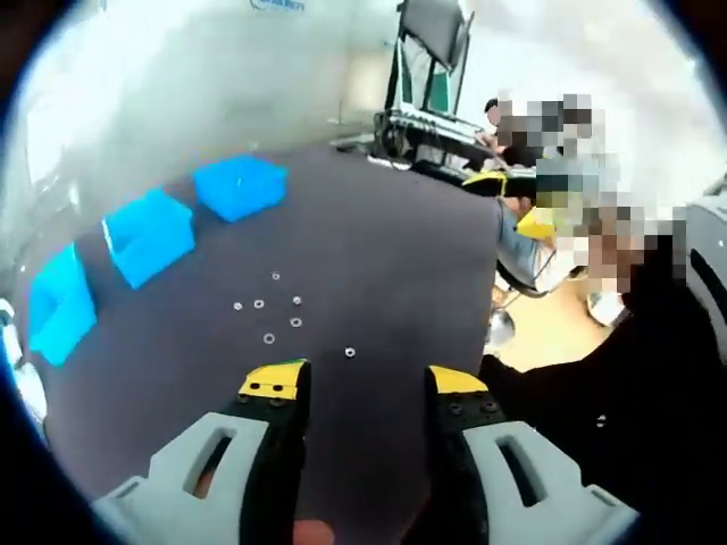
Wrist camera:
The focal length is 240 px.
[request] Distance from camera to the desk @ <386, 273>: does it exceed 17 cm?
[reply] Yes.
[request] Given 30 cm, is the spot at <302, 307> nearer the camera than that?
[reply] Yes.
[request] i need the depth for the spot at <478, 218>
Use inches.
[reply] 17.9 in.
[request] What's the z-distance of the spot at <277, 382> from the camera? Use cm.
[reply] 8.3 cm.
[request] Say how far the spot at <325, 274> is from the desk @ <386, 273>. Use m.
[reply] 0.072 m.
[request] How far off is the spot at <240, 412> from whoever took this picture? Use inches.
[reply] 2.4 in.
